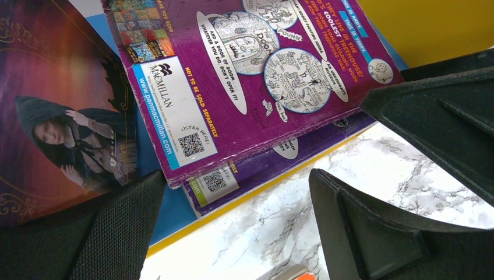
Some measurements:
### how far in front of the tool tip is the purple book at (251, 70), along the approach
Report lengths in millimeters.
Around 65 millimeters to go.

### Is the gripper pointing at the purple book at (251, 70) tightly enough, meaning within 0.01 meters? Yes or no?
No.

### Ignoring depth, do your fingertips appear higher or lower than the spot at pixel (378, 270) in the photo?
The fingertips are higher in the photo.

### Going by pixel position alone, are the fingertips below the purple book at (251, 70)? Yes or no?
Yes.

